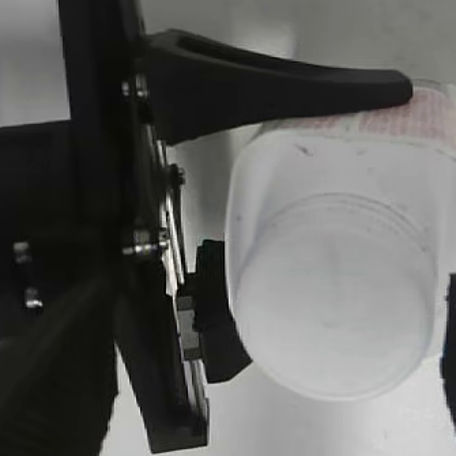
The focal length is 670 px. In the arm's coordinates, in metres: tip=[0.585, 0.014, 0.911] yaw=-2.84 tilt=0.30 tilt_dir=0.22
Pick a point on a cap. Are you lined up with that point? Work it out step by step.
Cap: pixel (334, 306)
Spot straight below the gripper: (288, 311)
Offset right in the image ≈ 0.008 m
Offset up in the image ≈ 0.002 m
Image right, in the arm's axes = (cos(yaw), sin(yaw)) = (cos(-2.84), sin(-2.84)) = (-0.955, -0.297)
Image up, in the arm's axes = (-sin(yaw), cos(yaw)) = (0.297, -0.955)
Move = offset right · image right + offset up · image up = 0.008 · (-0.955, -0.297) + 0.002 · (0.297, -0.955) = (-0.007, -0.004) m
Target = tip + move = (0.585, 0.014) + (-0.007, -0.004) = (0.578, 0.010) m
Distance to move = √((-0.007)² + (-0.004)²) = 0.008 m
Lined up (within 0.02 m)? 0.008 < 0.02, so yes
